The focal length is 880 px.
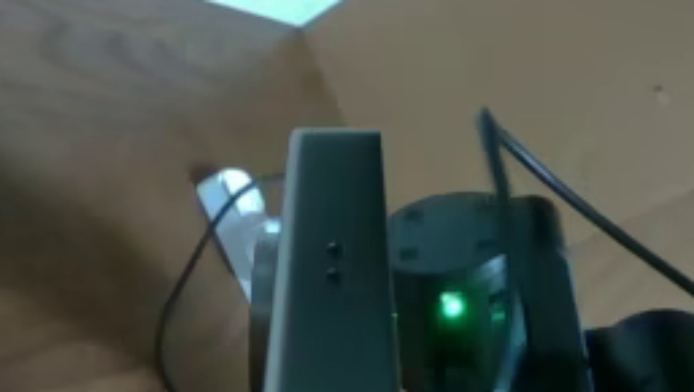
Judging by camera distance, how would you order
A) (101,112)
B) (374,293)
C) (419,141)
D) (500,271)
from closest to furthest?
(374,293) < (500,271) < (101,112) < (419,141)

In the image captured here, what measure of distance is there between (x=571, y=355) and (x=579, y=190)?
0.77m

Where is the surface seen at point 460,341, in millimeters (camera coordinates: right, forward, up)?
(38, 299, -49)

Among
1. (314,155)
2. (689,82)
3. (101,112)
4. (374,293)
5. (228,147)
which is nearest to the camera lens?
(374,293)

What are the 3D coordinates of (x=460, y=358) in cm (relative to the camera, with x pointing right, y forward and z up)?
(3.9, 30.2, -5.5)

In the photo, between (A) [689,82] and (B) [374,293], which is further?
(A) [689,82]

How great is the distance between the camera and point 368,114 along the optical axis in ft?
3.76

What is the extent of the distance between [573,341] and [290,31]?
0.88 metres

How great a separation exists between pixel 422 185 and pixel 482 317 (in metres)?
0.83

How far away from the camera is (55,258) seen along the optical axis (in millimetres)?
551

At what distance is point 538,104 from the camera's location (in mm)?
1059

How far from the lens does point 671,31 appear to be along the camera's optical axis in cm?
99.4

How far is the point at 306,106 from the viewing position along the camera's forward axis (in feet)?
3.48

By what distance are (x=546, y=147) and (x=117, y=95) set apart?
0.55m

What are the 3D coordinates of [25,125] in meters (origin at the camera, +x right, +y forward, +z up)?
(-0.215, 0.587, 0.047)

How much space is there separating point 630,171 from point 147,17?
22.58 inches

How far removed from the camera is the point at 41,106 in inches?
24.05

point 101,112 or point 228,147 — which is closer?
point 101,112

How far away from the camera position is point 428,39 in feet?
3.63

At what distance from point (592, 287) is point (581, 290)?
0.044 feet

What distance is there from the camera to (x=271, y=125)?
94.4 cm

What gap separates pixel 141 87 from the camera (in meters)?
0.74

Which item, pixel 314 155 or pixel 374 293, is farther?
pixel 314 155
